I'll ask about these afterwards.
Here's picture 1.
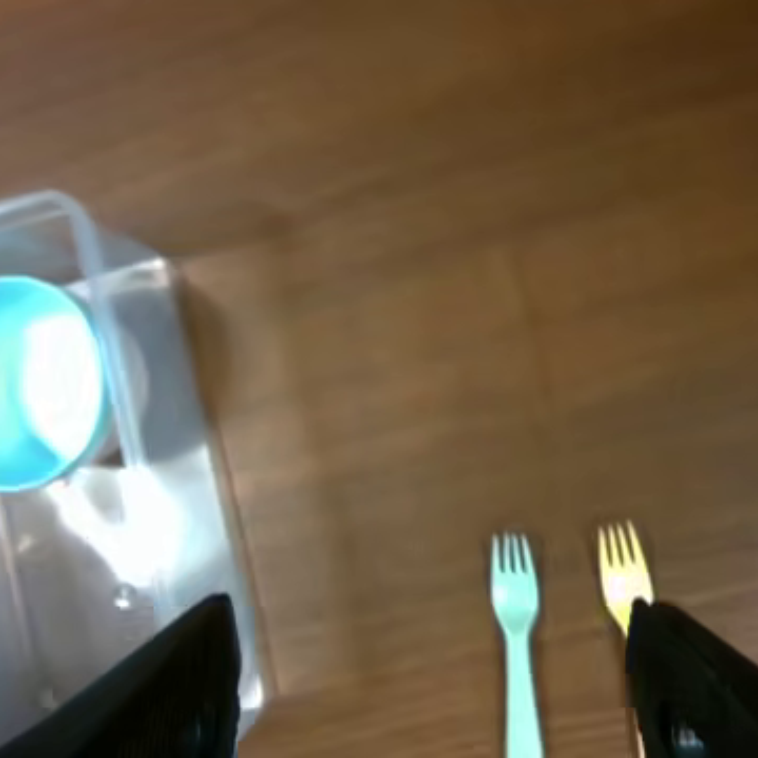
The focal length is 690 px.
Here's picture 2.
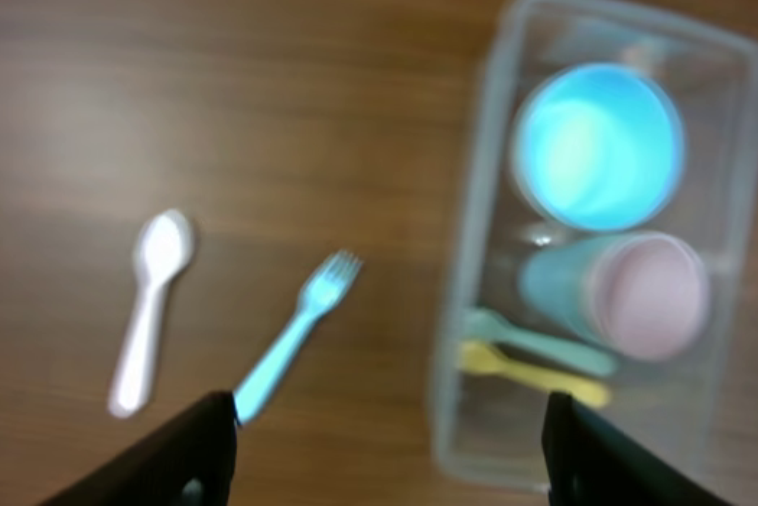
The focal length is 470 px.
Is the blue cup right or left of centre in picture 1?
left
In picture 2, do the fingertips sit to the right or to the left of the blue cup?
left
